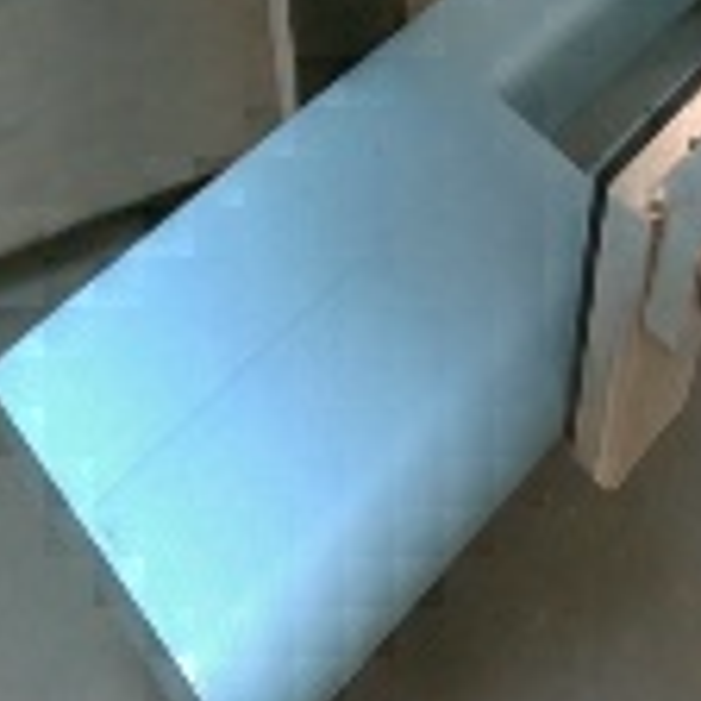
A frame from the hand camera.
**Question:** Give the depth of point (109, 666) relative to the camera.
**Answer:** 6.9 inches

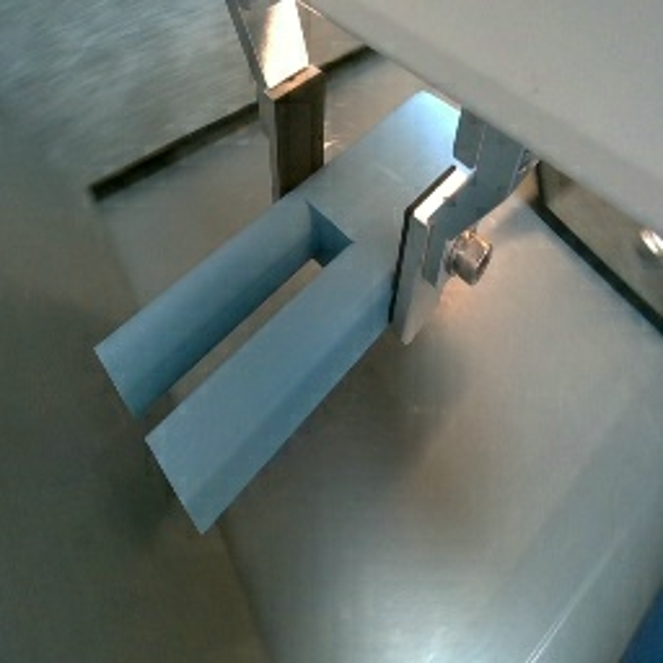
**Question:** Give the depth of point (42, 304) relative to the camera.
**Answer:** 5.9 inches

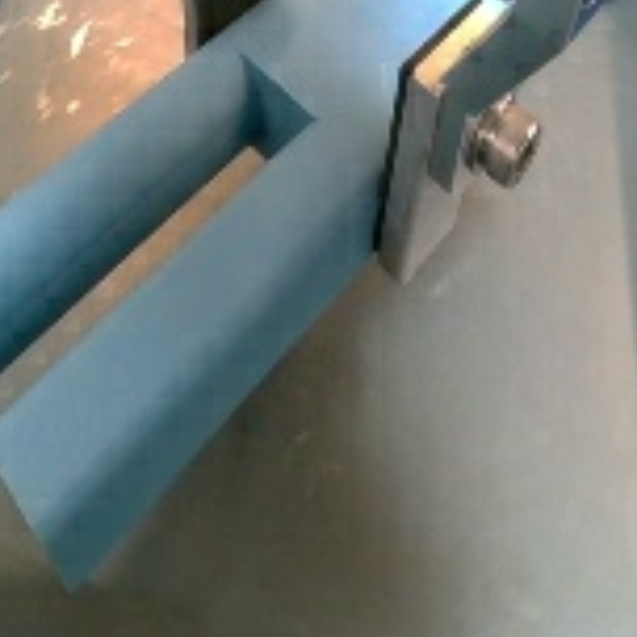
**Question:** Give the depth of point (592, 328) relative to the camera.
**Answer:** 7.6 inches

